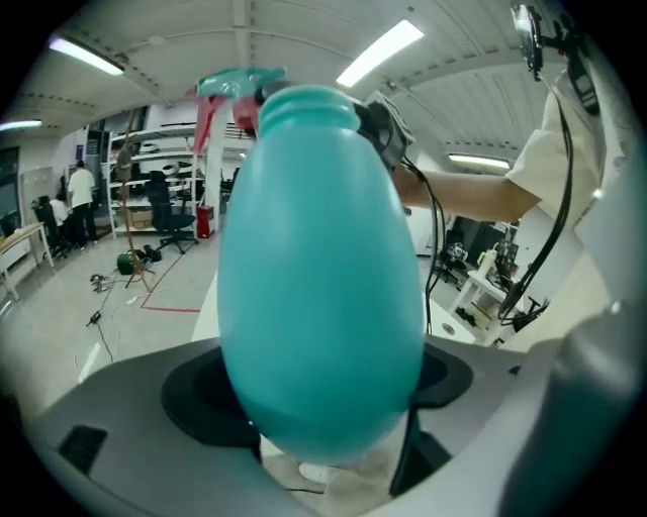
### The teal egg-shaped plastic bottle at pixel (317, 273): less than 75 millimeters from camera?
yes

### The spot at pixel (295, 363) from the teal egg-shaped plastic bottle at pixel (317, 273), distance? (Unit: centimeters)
3.2 centimeters

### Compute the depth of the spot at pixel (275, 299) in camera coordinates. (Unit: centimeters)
4.8 centimeters

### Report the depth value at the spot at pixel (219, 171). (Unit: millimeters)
2418 millimeters

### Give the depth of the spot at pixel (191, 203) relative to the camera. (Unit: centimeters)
209.9 centimeters

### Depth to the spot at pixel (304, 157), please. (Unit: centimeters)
5.3 centimeters

